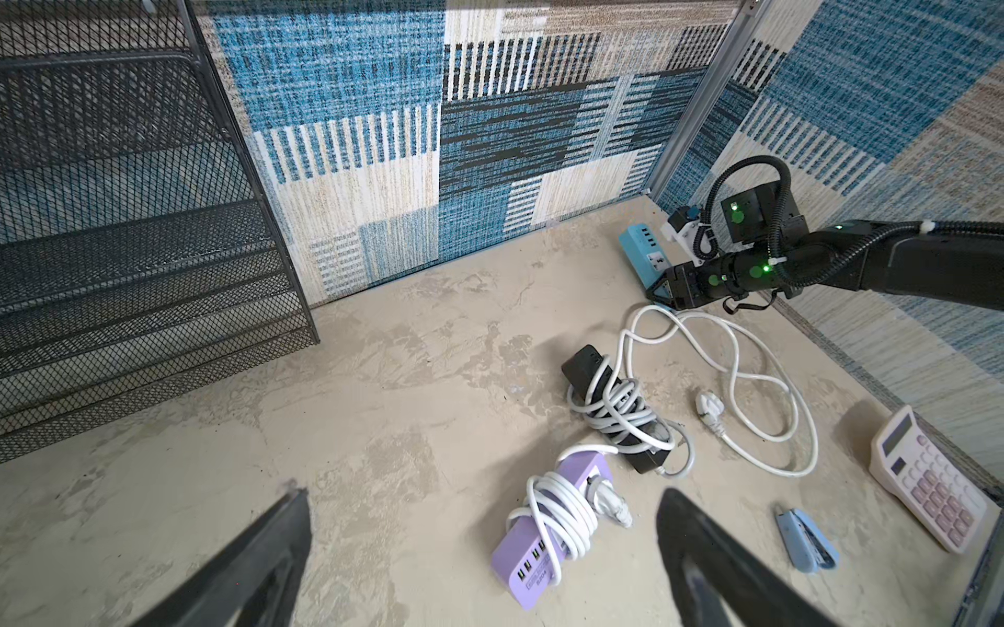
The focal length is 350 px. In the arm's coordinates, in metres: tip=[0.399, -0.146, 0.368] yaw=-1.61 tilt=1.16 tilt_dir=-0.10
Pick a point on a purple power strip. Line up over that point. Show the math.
Purple power strip: at (522, 565)
Spot straight below the gripper: (445, 582)
Error right in the image ≈ 0.070 m
Error up in the image ≈ 0.010 m
Image right, in the arm's axes = (cos(yaw), sin(yaw)) = (cos(-1.61), sin(-1.61)) = (-0.039, -0.999)
Image up, in the arm's axes = (-sin(yaw), cos(yaw)) = (0.999, -0.039)
Move = error right × image right + error up × image up = 0.070 × (-0.039, -0.999) + 0.010 × (0.999, -0.039) = (0.007, -0.070) m
Goal = tip + move = (0.399, -0.146) + (0.007, -0.070) = (0.406, -0.216) m
Length of the move = √(0.007² + (-0.070)²) = 0.070 m
Lined up already (within 0.02 m)? 0.070 ≥ 0.02, so no
